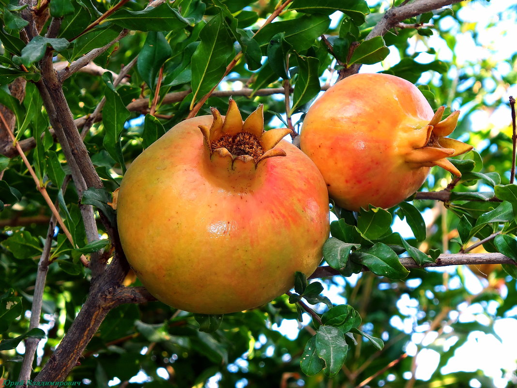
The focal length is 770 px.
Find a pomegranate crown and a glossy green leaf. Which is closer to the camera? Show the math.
Pomegranate crown: pixel (242, 136), depth ≈ 35.7 cm
Glossy green leaf: pixel (114, 121), depth ≈ 40.7 cm
Depths: 35.7 < 40.7
Answer: pomegranate crown
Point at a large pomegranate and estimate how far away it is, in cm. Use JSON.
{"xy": [222, 214], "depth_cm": 33.9}
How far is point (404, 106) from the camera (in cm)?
39.6
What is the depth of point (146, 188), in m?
0.35
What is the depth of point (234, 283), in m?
0.34
